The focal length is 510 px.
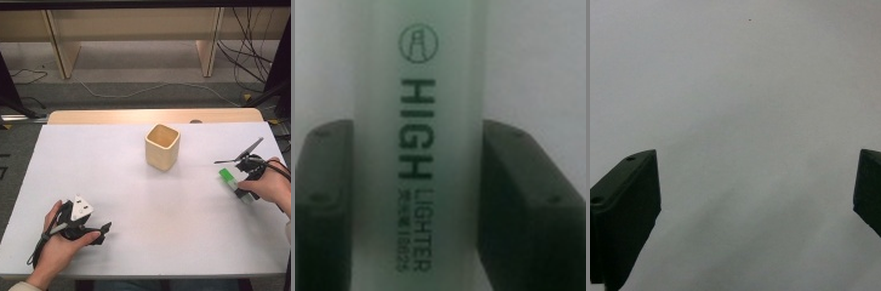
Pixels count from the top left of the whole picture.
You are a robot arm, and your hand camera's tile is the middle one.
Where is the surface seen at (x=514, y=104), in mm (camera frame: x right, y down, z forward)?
(18, -10, 130)

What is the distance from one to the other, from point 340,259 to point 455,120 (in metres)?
0.030

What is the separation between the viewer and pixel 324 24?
0.400 ft

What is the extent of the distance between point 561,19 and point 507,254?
69 millimetres

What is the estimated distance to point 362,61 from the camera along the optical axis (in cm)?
8.7

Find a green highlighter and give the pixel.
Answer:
(418, 80)

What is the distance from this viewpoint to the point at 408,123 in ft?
0.281

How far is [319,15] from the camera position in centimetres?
12.2

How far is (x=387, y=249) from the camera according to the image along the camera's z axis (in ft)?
0.293

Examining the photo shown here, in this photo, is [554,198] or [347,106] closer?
[554,198]

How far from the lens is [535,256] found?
0.076m

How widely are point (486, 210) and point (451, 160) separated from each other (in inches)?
0.42

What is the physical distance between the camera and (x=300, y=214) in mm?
70

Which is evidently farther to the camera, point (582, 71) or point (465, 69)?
point (582, 71)

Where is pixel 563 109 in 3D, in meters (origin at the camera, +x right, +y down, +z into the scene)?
(0.030, -0.009, 0.132)

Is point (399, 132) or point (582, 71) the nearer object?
point (399, 132)

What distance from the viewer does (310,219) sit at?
0.070 m
